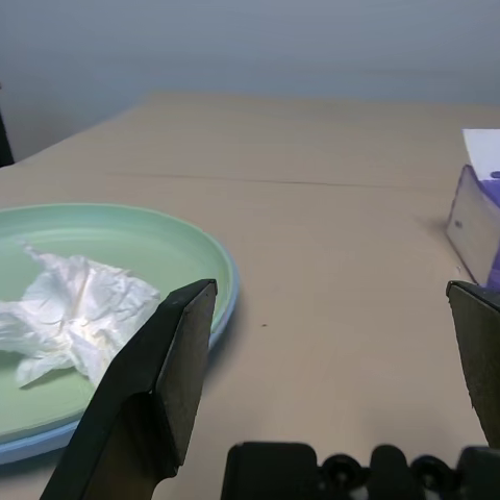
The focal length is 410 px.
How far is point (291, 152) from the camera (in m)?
0.537
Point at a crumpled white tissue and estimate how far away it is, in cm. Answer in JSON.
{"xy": [65, 313], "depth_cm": 17.2}
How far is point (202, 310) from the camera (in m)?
0.103
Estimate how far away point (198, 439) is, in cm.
16.0
